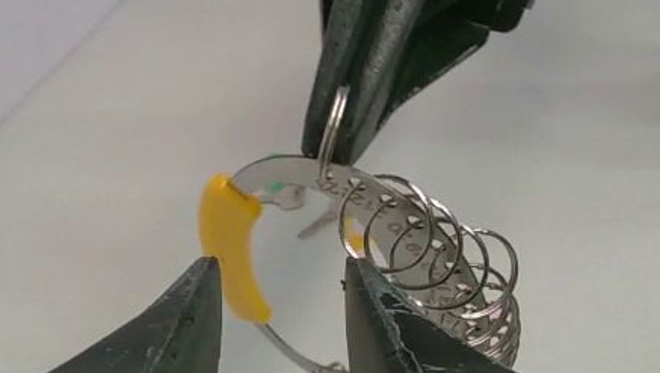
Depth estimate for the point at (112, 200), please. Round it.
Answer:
roughly 0.57 m
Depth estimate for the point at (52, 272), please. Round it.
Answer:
roughly 0.52 m
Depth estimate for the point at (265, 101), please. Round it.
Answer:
roughly 0.62 m
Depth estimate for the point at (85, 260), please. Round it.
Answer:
roughly 0.52 m
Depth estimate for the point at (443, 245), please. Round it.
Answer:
roughly 0.15 m
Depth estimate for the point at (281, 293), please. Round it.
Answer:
roughly 0.44 m
